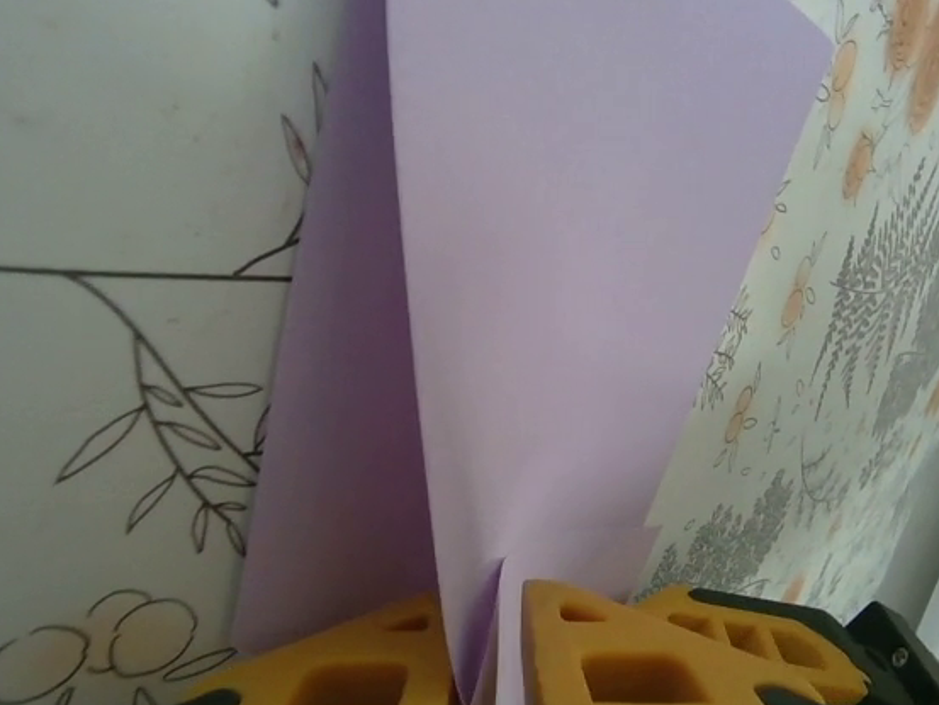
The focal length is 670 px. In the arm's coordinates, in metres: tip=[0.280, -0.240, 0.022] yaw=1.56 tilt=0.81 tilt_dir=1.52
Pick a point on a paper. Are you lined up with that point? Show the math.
Paper: at (576, 265)
Spot straight below the gripper: (486, 610)
Gap right in the image ≈ 0.031 m
Gap up in the image ≈ 0.041 m
Image right, in the arm's axes = (cos(yaw), sin(yaw)) = (cos(1.56), sin(1.56)) = (0.011, 1.000)
Image up, in the arm's axes = (-sin(yaw), cos(yaw)) = (-1.000, 0.011)
Move = gap right * image right + gap up * image up = 0.031 * (0.011, 1.000) + 0.041 * (-1.000, 0.011) = (-0.041, 0.031) m
New position = tip + move = (0.280, -0.240) + (-0.041, 0.031) = (0.239, -0.209) m
Length of the move = sqrt((-0.041)^2 + 0.031^2) = 0.051 m
Lined up (within 0.02 m)? 0.051 >= 0.02, so no
